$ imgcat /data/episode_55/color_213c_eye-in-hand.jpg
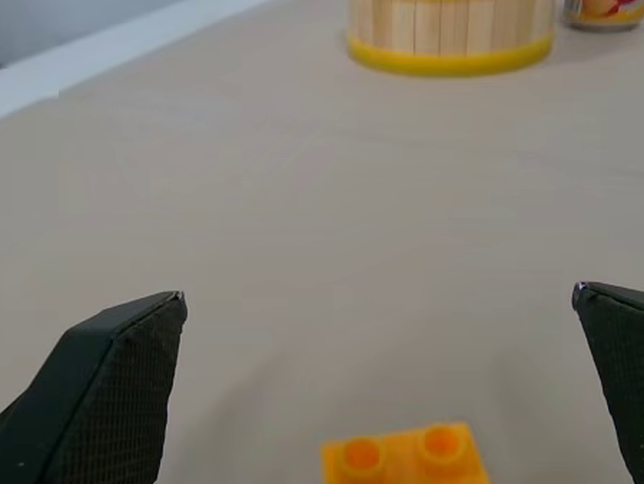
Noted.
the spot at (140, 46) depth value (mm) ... 540
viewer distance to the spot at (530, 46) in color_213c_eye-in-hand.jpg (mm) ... 415
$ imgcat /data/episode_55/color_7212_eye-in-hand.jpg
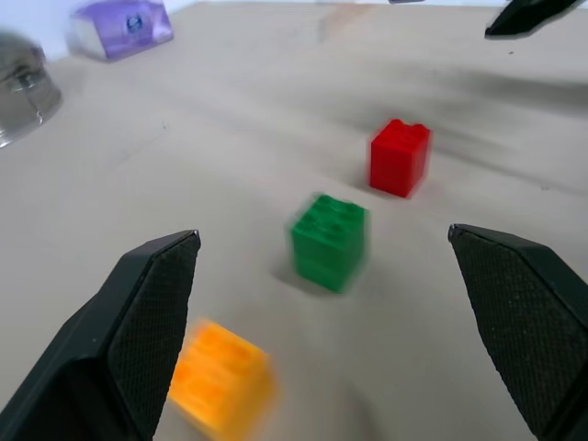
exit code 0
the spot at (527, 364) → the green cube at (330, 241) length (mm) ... 116
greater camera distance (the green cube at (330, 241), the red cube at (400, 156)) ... red cube
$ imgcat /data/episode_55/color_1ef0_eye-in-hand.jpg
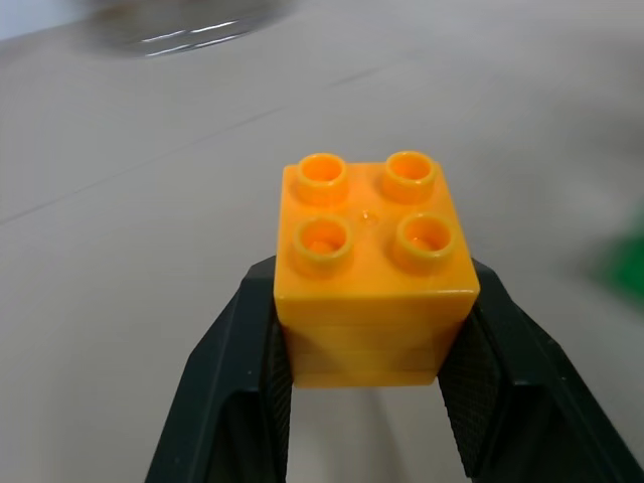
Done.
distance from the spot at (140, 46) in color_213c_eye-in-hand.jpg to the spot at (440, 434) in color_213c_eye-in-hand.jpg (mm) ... 511
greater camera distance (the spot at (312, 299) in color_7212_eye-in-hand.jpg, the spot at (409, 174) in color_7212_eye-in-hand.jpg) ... spot at (409, 174) in color_7212_eye-in-hand.jpg
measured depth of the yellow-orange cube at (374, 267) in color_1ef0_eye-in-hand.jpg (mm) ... 67
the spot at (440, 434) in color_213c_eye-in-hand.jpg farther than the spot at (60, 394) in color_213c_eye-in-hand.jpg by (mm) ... 57
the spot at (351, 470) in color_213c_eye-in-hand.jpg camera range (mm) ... 114
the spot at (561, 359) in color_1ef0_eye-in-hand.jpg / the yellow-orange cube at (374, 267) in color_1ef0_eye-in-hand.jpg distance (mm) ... 32
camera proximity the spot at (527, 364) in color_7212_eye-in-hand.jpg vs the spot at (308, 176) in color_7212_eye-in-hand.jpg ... spot at (527, 364) in color_7212_eye-in-hand.jpg
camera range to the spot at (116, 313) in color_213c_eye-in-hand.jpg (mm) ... 83
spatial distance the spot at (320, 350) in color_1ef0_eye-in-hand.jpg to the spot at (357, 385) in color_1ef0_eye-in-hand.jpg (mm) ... 16
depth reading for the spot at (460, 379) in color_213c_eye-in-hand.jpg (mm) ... 158
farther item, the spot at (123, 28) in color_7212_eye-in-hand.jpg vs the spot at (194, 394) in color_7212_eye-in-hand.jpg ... spot at (123, 28) in color_7212_eye-in-hand.jpg
